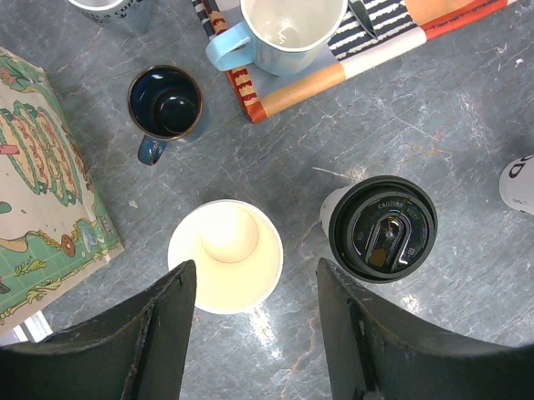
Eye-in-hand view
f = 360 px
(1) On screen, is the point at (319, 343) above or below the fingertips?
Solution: below
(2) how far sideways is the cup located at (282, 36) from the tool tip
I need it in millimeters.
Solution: 26 to the right
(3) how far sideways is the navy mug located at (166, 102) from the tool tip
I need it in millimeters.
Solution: 93 to the left
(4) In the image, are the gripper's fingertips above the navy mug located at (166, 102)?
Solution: nope
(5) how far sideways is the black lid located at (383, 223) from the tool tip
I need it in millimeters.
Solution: 100 to the right
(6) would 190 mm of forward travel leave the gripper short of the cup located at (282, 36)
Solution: yep
